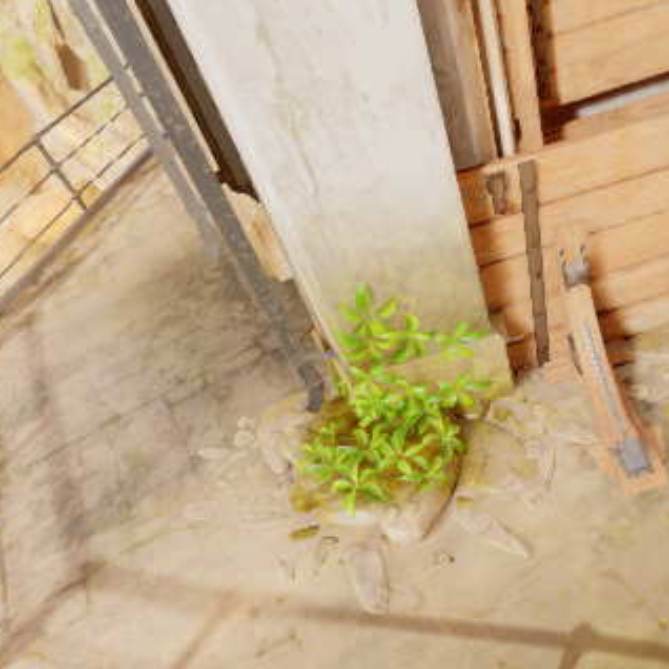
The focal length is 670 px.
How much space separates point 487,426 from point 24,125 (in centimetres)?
2691

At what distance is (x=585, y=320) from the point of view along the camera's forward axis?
14.6ft

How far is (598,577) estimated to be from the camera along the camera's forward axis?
3.51 m

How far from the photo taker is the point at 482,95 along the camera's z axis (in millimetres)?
3981

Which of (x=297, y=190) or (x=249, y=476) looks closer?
(x=297, y=190)

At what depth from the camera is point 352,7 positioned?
3.41 meters

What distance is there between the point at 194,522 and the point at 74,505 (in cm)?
116

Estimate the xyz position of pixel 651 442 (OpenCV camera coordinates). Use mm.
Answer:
(2034, 679, 4011)

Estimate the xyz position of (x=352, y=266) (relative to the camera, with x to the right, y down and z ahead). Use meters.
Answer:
(0.14, -0.37, 4.19)

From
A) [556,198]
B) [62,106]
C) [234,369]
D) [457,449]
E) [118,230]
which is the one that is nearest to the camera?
[556,198]

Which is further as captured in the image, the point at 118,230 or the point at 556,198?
the point at 118,230

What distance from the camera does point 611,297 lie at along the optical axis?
462cm

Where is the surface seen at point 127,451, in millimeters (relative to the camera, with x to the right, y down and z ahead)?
(-1662, 1009, 5862)

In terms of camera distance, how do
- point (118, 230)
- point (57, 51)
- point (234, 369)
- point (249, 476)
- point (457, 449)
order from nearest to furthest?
point (457, 449), point (249, 476), point (234, 369), point (118, 230), point (57, 51)

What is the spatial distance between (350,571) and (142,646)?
4.66 ft

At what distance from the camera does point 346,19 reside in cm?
344

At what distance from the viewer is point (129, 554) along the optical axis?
4963 mm

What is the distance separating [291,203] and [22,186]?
27.4 metres

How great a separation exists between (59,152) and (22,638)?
26.3 m

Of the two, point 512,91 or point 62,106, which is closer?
point 512,91

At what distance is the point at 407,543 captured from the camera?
4076 mm

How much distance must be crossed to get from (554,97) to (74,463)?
182 inches

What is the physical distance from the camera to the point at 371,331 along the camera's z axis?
14.6ft
